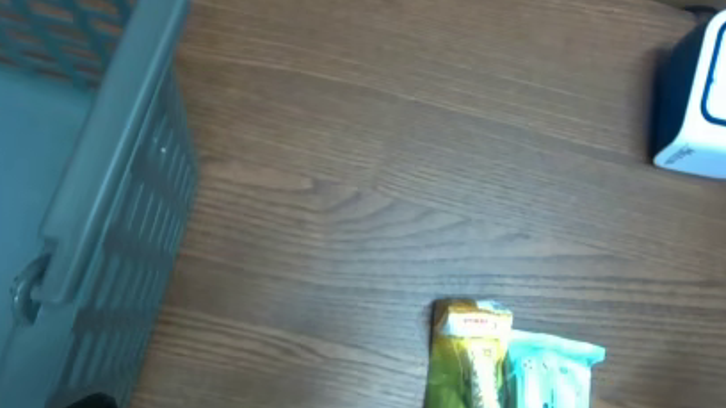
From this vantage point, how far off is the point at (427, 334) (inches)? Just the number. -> 18.1
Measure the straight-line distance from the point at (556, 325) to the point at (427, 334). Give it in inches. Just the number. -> 4.3
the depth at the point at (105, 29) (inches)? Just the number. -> 13.7
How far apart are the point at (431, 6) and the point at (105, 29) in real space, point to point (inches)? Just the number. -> 11.0
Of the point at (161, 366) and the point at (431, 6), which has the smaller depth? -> point at (161, 366)
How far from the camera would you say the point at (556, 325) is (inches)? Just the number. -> 18.4
